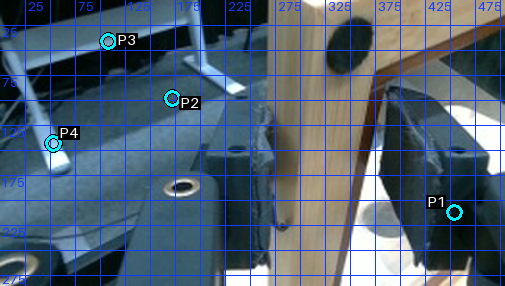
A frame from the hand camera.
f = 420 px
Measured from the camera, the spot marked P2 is one hundred ninety-two centimetres away.
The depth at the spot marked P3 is one hundred eighty-two centimetres.
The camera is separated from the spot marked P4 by one hundred sixty-four centimetres.
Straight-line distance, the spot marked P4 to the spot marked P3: forty-eight centimetres.
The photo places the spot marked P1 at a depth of eight centimetres.
